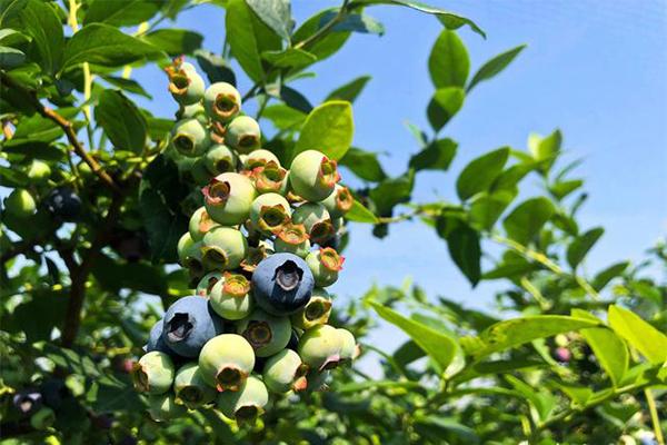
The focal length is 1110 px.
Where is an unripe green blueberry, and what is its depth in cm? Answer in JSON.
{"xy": [226, 362], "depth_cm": 25.7}
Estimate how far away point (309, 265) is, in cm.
27.5
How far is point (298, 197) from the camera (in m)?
0.288
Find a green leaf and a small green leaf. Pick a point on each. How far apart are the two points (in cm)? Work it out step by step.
Green leaf: at (523, 333), depth ≈ 33.8 cm
Small green leaf: at (106, 47), depth ≈ 34.4 cm
Offset in the image plane ≈ 15.6 cm
Depth offset = 34.4 - 33.8 = 0.6 cm
Straight-line distance = √(offset in the image plane² + depth offset²) = √(15.6² + 0.6²) = 15.6 cm
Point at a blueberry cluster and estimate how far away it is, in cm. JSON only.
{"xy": [247, 267], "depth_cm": 27.6}
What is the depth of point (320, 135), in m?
0.317
